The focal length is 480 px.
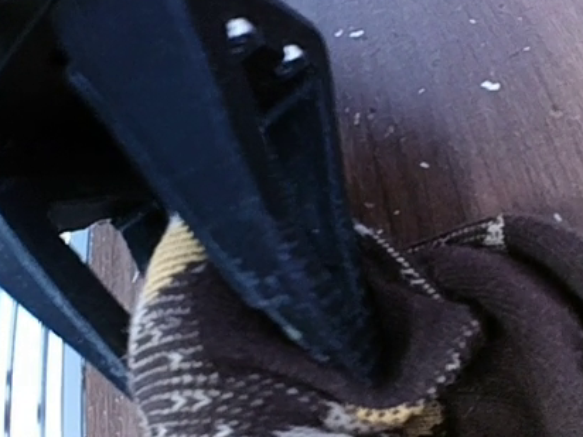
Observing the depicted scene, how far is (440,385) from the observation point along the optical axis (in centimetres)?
7.1

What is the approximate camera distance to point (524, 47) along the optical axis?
4.41 inches

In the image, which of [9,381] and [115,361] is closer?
[115,361]

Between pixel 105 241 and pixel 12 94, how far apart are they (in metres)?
0.11

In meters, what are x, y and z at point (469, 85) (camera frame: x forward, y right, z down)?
(0.118, 0.047, -0.034)

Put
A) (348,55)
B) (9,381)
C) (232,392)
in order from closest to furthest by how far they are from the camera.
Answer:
(232,392) → (348,55) → (9,381)

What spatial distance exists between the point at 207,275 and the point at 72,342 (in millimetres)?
32

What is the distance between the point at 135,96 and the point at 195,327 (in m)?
0.04

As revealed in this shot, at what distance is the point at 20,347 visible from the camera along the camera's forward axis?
7.17 inches

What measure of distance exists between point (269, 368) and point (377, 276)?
0.098 feet

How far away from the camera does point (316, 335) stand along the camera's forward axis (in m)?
0.07

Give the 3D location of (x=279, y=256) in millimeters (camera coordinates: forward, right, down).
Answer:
(68, -2, 5)

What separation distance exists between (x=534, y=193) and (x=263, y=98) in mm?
64

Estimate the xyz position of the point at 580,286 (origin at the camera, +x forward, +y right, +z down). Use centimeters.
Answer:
(7.4, 5.1, 1.2)

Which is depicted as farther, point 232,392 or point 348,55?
point 348,55

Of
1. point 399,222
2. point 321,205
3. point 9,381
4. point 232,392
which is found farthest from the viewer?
point 9,381

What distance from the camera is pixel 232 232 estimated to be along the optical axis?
0.07 m

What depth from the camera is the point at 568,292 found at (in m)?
0.08

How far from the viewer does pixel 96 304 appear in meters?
0.08

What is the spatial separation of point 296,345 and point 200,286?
1.7cm

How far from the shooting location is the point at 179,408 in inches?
2.53

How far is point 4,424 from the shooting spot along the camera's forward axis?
6.70 inches

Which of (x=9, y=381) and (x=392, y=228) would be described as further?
(x=9, y=381)
